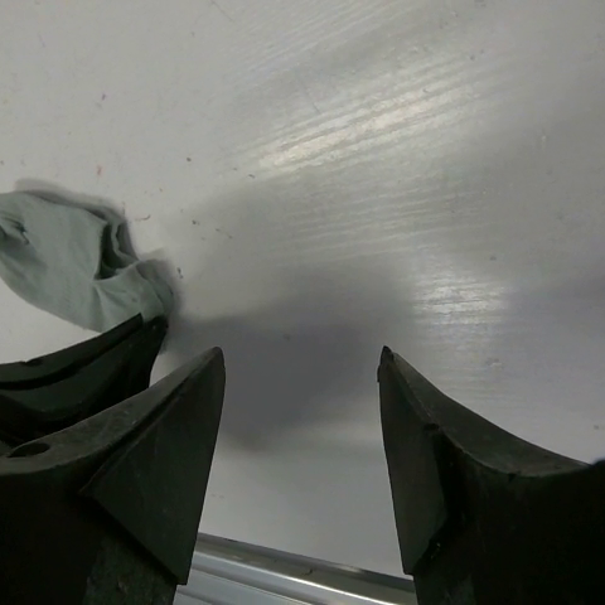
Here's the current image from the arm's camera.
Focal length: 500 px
Euclidean distance, fingertips → the light grey sock at (62, 252)?
0.253 meters
